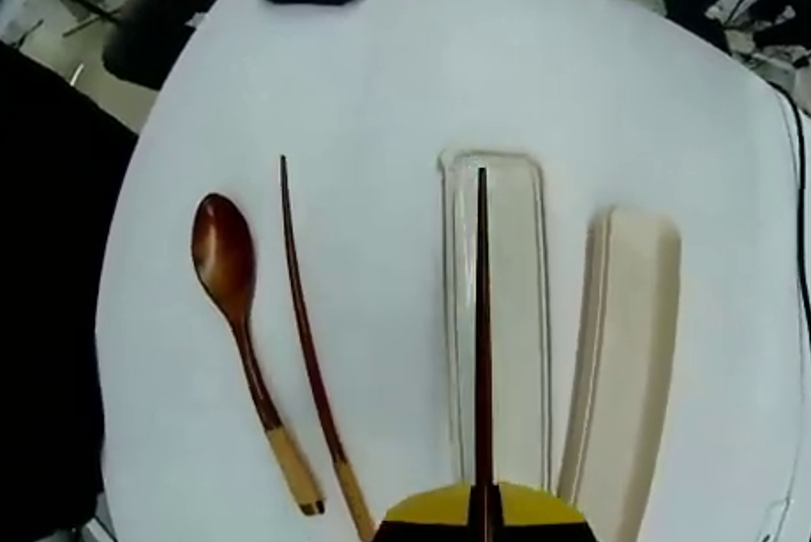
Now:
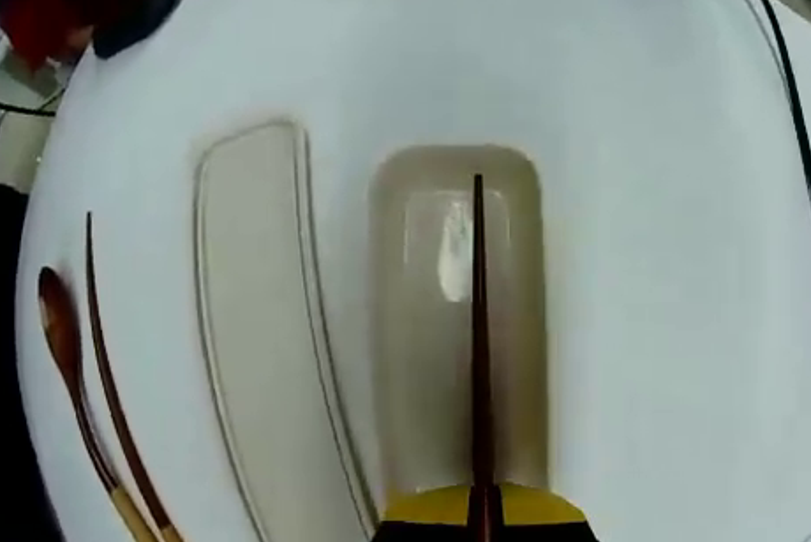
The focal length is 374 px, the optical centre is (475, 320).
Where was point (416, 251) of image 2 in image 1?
[606, 272]
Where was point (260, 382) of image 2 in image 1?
[493, 337]
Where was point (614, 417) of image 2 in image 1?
[682, 385]
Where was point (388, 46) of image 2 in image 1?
[587, 125]
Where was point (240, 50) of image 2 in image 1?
[468, 74]
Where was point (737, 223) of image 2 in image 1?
[753, 285]
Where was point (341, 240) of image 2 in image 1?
[561, 255]
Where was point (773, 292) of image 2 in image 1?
[766, 329]
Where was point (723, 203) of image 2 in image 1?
[747, 273]
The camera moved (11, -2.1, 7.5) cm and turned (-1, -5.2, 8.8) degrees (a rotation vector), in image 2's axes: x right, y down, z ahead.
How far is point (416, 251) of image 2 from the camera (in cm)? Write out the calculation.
Match in image 1: (606, 272)
Lens distortion: small
Corrected for the turn = (606, 272) rotated by (1, 5.2, -8.8) degrees = (636, 241)
Disparity in x = 636 - 416 = 220 px
Pixels from centre = 636 - 475 = 161 px
Depth = (focal length × move right - pixels from centre × move ahead) / disparity = (374 × 11 - 161 × 7.5) / 220 = (4114 - 1207.5) / 220 = 2906.5 / 220 = 13.2 cm
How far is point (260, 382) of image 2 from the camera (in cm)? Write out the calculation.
Match in image 1: (493, 337)
Lens distortion: too large to triangulate
Estimated depth ≈ 12.3 cm
